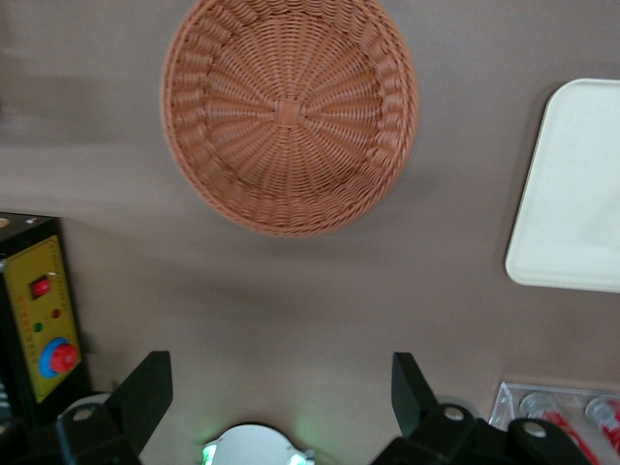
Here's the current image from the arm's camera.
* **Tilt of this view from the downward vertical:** 21 deg
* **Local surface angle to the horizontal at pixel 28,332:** 89 deg
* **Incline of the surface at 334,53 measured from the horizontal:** 2 deg
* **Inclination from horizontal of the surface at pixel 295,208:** 48 deg
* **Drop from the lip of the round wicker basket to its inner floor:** 4.5cm
